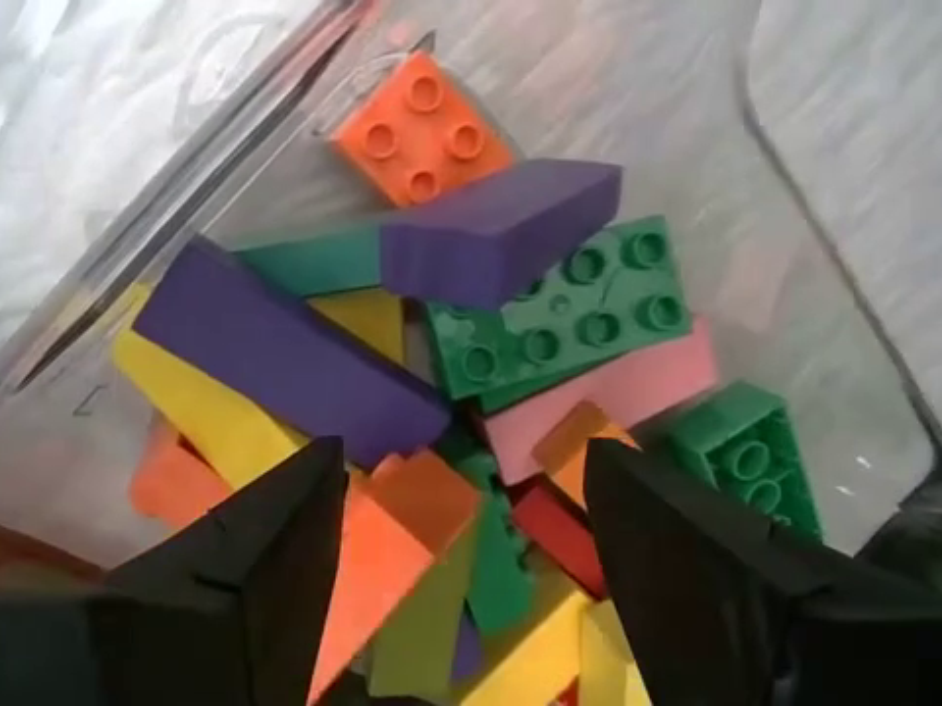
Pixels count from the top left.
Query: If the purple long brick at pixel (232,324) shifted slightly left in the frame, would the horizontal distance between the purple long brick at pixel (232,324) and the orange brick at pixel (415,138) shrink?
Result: no
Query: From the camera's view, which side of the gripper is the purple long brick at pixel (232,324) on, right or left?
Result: left
